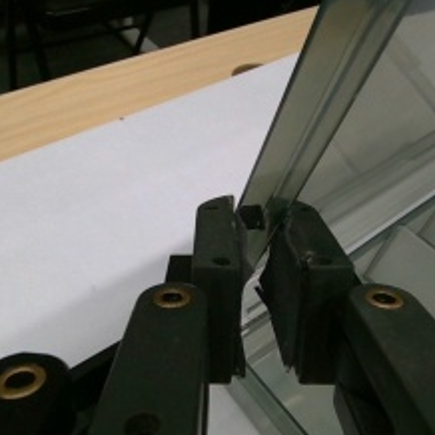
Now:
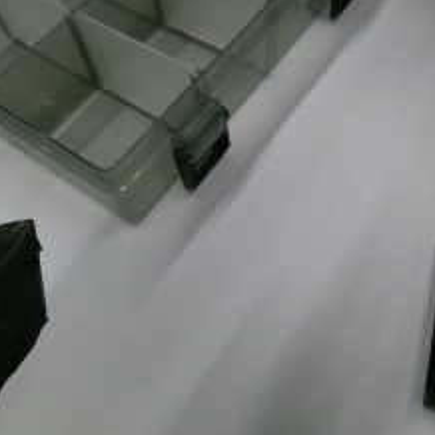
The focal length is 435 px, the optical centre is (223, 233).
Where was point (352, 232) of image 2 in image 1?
out of view
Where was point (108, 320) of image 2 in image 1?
out of view
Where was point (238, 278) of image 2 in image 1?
out of view
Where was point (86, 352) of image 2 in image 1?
out of view
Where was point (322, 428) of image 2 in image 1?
out of view
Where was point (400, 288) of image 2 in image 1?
out of view
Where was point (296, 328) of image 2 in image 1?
out of view
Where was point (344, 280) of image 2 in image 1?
out of view
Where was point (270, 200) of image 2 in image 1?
out of view
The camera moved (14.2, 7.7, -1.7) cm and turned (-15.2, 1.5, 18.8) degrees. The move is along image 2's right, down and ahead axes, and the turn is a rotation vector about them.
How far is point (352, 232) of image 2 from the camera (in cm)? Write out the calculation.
In image 1: out of view, so can't triangulate
Depth ≈ 16.8 cm
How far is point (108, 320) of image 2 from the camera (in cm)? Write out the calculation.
In image 1: out of view, so can't triangulate
Depth ≈ 15.8 cm
